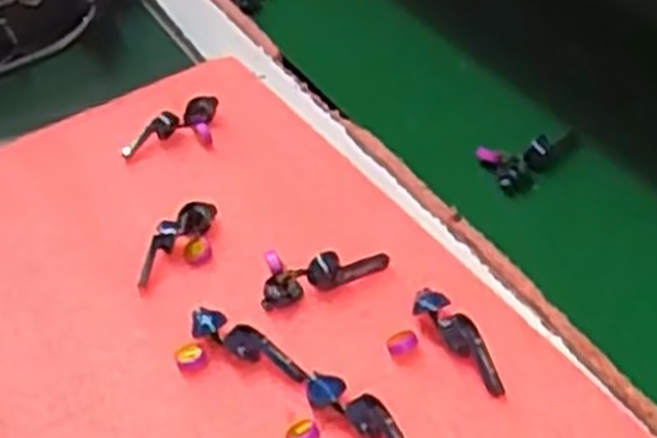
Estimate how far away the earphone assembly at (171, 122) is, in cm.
51.2
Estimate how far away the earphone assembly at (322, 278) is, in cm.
41.1
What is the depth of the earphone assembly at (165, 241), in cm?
43.7
